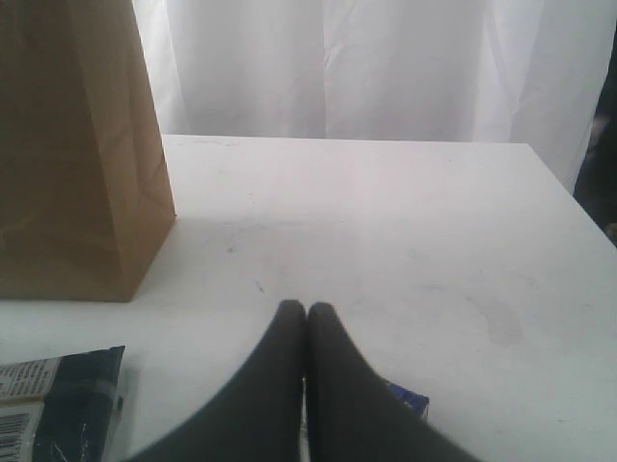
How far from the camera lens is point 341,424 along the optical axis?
0.224 feet

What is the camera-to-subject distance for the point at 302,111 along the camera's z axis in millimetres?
771

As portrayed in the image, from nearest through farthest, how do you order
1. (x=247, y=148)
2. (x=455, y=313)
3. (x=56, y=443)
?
(x=56, y=443), (x=455, y=313), (x=247, y=148)

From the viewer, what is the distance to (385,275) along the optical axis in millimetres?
428

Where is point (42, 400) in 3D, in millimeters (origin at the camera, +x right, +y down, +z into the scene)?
(-162, 117, 294)

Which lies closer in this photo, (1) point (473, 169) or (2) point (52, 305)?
(2) point (52, 305)

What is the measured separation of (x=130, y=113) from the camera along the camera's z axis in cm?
39.1

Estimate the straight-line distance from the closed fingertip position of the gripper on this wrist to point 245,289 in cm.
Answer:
30.6

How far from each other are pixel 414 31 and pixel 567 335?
487mm

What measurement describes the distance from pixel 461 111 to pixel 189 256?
0.485 m

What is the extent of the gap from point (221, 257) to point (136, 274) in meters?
0.080

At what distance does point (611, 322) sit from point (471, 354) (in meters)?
0.118

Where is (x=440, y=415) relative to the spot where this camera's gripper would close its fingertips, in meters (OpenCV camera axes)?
(0.084, 0.098, 0.181)

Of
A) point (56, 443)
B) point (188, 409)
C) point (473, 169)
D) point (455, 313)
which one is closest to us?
point (56, 443)

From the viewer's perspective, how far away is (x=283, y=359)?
0.088 m

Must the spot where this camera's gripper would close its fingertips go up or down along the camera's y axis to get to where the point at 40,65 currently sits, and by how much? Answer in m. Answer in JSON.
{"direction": "up", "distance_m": 0.124}

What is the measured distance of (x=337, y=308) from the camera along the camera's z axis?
1.286ft

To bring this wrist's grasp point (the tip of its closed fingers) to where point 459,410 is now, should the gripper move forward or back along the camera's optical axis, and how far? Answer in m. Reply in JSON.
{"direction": "forward", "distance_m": 0.183}

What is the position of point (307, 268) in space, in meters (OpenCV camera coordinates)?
(0.000, 0.054, 0.443)

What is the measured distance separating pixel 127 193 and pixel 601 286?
0.403 meters

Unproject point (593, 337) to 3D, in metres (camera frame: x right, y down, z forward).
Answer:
(0.211, 0.094, 0.355)

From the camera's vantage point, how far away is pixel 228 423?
67mm

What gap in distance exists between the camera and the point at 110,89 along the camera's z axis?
353 mm

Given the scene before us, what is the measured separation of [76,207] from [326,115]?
481 millimetres

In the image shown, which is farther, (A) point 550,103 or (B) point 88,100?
(A) point 550,103

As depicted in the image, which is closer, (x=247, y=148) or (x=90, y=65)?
(x=90, y=65)

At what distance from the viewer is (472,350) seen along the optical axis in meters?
0.347
